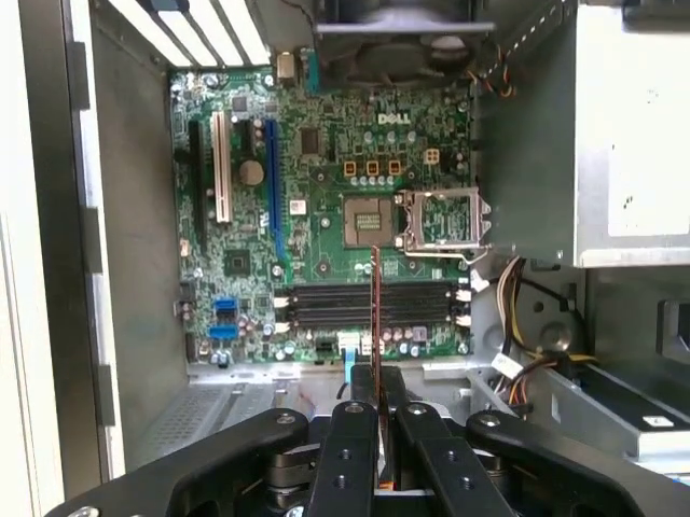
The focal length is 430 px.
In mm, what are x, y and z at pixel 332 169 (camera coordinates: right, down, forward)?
(-11, -77, 351)

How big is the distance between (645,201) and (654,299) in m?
0.102

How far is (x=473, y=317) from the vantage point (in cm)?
37.6

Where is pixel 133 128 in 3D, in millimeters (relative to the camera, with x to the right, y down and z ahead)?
(-144, -91, 286)

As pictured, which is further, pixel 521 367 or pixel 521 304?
pixel 521 304

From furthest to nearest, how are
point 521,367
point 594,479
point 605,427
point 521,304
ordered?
point 521,304 → point 521,367 → point 605,427 → point 594,479

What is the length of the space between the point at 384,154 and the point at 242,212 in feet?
0.415

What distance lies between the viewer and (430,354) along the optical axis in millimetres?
369

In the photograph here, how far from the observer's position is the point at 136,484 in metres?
0.082

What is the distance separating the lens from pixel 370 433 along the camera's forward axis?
0.104m

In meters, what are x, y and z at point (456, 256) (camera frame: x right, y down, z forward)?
(0.089, -0.005, 0.343)

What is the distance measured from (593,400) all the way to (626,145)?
6.36 inches

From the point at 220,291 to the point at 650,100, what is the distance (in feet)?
1.033

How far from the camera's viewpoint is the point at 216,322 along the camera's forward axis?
0.359 meters

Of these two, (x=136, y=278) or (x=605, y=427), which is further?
(x=136, y=278)

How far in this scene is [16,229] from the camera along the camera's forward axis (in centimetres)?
36.1

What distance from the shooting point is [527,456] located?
9.5cm

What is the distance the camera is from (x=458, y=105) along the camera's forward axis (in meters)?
0.347

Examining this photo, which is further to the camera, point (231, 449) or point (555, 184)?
point (555, 184)

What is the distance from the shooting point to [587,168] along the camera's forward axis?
0.215 metres

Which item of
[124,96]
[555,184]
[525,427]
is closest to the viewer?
[525,427]

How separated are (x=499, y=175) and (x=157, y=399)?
11.88 inches

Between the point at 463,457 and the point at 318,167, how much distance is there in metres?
0.292
